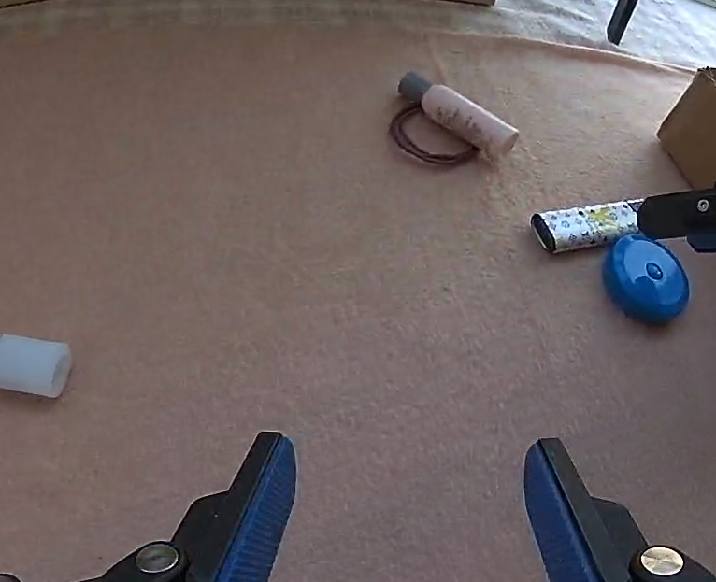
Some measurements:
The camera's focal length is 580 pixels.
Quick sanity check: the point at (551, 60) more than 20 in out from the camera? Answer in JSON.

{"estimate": false}

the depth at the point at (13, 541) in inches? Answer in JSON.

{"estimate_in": 6.4}

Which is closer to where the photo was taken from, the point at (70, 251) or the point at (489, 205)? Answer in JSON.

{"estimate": "point at (70, 251)"}

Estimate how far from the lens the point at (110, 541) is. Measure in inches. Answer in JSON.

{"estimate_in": 6.7}

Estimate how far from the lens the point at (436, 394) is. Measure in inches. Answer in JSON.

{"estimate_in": 8.8}

